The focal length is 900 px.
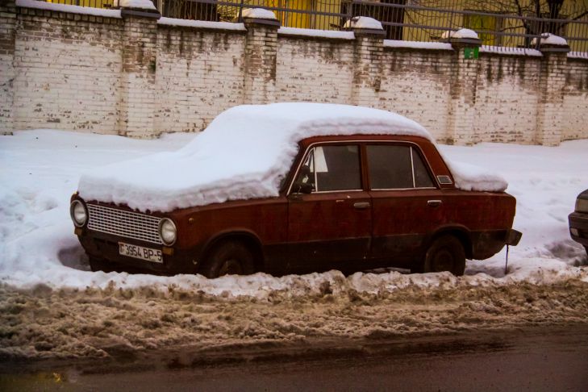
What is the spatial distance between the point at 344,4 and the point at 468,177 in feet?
45.2

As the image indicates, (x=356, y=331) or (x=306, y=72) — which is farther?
(x=306, y=72)

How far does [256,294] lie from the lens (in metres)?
7.61

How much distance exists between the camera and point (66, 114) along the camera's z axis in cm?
1719

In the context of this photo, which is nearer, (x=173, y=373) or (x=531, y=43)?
(x=173, y=373)

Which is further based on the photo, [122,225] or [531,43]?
[531,43]

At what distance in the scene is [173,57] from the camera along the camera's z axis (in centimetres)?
1823

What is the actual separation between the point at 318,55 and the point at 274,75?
137 centimetres

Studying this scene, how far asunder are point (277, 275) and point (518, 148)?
1530 centimetres

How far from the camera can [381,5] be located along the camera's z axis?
21500 millimetres

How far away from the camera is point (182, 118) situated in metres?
18.6

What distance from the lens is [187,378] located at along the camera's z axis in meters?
5.60

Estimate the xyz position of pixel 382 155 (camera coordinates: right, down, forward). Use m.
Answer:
(0.87, -0.40, 8.79)

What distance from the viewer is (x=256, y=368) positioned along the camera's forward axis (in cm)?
591

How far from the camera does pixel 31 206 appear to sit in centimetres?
1055

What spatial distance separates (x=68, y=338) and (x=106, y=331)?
13.0 inches

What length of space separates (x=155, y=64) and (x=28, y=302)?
1137 cm

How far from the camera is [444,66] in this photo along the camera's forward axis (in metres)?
21.5

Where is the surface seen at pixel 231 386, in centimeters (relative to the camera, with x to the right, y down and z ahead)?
(-39, 117, 551)

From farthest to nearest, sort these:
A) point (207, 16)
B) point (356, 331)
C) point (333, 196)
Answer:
point (207, 16) → point (333, 196) → point (356, 331)

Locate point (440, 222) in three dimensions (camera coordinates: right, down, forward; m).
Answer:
(1.47, 0.26, 9.02)

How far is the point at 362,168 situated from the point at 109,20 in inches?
402

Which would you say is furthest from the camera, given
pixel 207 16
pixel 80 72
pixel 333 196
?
pixel 207 16
